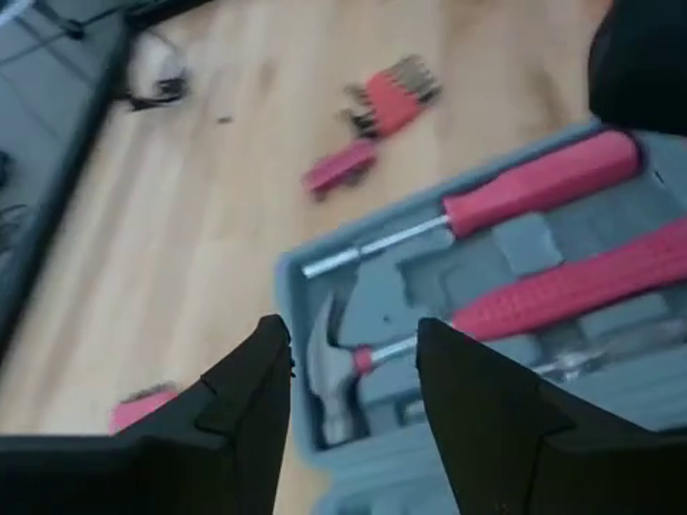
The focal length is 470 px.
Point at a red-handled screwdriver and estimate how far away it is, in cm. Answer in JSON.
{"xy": [485, 208], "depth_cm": 22.5}
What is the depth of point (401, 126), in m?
0.310
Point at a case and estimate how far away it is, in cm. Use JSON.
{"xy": [527, 245], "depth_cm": 21.5}
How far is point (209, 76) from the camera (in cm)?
45.7
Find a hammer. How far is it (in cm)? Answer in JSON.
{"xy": [337, 375], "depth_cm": 22.5}
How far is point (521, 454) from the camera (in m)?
0.064
